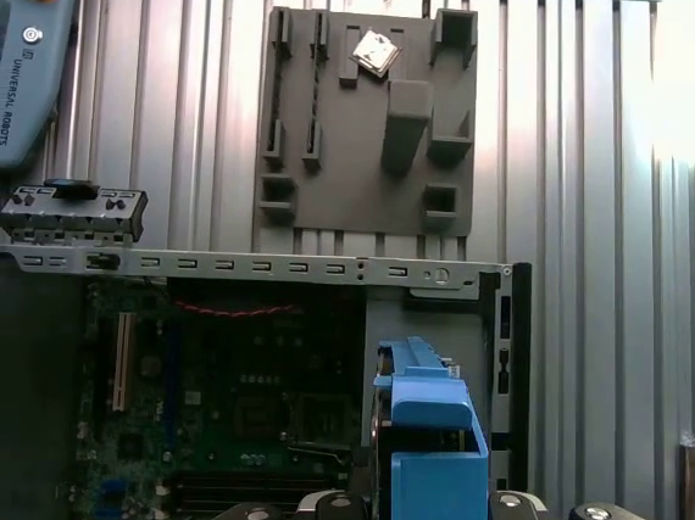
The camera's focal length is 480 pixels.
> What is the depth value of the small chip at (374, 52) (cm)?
approximately 46.1 cm
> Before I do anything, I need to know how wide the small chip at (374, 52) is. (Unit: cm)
approximately 3.8 cm
